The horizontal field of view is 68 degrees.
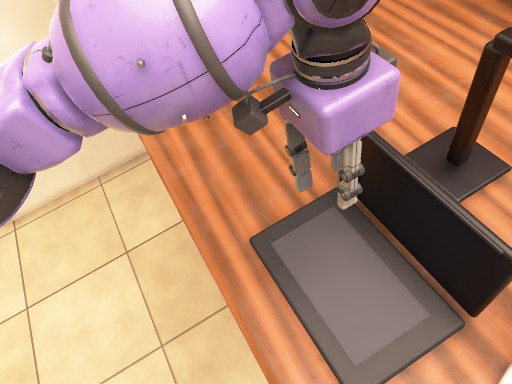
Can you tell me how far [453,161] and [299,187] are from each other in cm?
28.2

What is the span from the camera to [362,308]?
48.5 cm

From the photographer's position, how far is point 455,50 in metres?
0.757

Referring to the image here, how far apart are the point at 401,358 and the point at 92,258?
136.6cm

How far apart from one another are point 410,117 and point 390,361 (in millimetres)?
424

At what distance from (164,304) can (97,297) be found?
276 mm

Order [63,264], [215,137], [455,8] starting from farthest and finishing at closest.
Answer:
1. [63,264]
2. [455,8]
3. [215,137]

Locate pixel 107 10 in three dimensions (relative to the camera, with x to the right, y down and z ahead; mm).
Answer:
(-89, -108, 224)

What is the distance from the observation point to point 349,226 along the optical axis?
0.556 meters

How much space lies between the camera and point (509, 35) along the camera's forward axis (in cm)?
41.0

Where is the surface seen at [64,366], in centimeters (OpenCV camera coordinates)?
(-65.5, 59.7, 128.8)

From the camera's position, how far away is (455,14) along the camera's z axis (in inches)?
32.43

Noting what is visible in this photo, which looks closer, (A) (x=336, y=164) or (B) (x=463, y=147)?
(A) (x=336, y=164)

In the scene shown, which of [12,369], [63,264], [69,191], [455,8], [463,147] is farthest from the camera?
[69,191]

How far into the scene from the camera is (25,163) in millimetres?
303

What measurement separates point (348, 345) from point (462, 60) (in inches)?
23.59

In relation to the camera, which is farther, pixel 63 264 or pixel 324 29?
pixel 63 264

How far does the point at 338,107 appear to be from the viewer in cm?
29.3

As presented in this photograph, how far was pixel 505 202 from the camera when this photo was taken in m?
0.551

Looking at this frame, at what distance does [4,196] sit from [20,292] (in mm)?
1447

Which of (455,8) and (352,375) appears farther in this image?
(455,8)

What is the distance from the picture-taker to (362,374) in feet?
1.456

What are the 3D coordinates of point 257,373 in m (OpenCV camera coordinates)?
(0.005, 0.562, 1.165)
